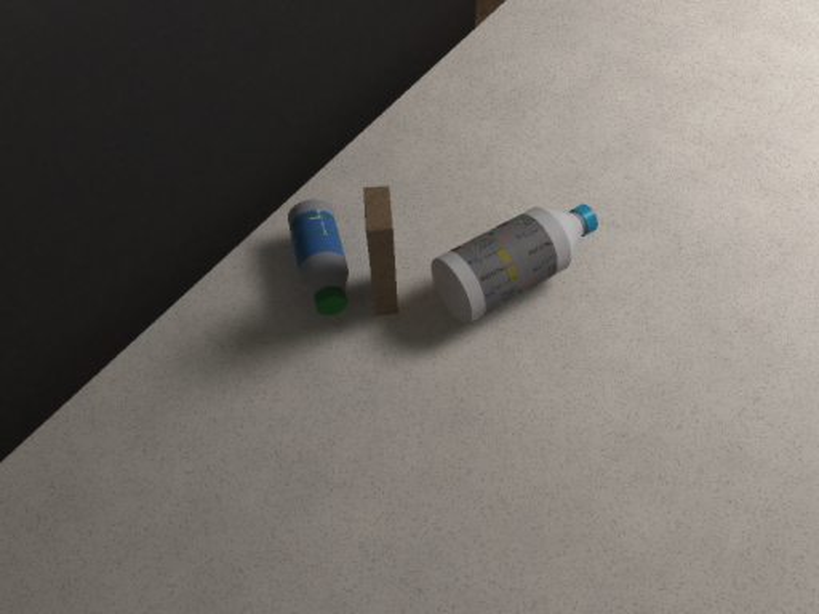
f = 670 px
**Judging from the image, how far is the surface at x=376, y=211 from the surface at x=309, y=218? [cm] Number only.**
12.9

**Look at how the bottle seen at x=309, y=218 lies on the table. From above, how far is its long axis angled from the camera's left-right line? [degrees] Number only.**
75

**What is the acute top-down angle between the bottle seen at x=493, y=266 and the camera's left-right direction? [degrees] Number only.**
32

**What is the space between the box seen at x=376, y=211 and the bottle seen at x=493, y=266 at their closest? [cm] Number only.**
3.5

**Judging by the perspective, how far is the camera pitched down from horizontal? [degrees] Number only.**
57

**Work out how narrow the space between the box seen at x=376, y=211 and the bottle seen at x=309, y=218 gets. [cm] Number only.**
2.3

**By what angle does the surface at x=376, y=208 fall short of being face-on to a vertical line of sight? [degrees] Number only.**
0

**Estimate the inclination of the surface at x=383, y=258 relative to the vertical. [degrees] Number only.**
0

